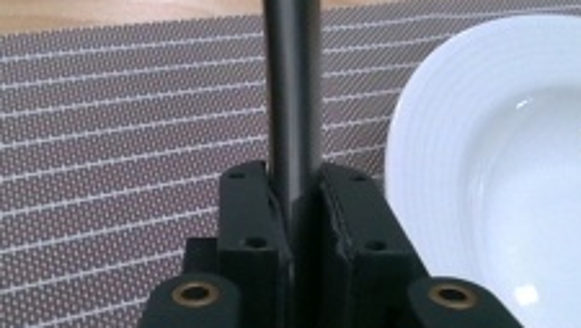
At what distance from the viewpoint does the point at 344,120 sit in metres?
0.23

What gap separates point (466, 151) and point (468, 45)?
0.04 metres

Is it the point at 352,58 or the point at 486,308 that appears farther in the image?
the point at 352,58

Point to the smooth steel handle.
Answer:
(290,104)

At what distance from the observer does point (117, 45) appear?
0.22 m

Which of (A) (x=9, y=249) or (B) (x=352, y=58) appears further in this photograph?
(B) (x=352, y=58)

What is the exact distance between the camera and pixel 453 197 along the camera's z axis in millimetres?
182

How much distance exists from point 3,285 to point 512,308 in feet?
0.53

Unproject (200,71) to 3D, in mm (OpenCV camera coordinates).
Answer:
(-35, -36, 220)

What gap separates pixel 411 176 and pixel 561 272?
7.4 centimetres

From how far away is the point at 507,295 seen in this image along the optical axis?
189mm

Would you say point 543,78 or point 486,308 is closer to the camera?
point 486,308

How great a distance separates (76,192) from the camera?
177 millimetres

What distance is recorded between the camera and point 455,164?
7.45 inches

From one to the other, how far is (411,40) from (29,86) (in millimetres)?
163

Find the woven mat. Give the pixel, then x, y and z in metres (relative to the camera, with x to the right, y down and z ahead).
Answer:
[83,143], at (-0.071, -0.007, 0.188)

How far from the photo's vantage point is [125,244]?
0.17 m

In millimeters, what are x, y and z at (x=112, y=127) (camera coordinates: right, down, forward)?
(-62, -12, 195)

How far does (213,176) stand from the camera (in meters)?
0.19
